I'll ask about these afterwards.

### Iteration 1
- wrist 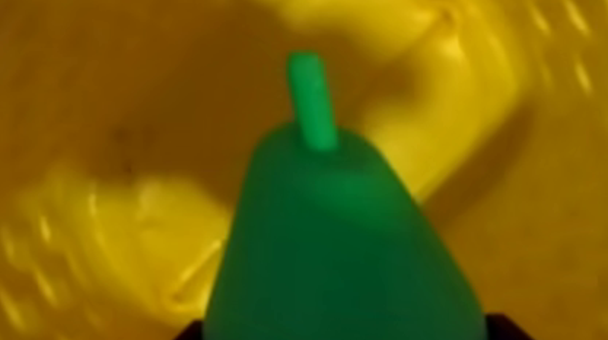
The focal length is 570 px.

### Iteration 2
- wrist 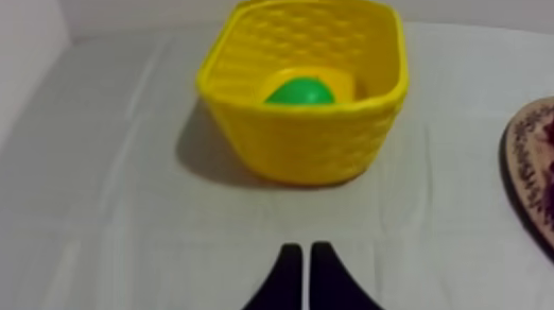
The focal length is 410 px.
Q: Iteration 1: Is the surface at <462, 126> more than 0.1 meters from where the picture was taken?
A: yes
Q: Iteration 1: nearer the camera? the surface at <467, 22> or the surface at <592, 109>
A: surface at <592, 109>
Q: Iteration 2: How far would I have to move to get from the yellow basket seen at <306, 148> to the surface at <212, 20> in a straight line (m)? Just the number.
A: 0.421
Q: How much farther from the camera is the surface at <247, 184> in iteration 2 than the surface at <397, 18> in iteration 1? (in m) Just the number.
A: 0.198
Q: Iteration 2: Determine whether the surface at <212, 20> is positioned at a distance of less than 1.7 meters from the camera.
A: yes
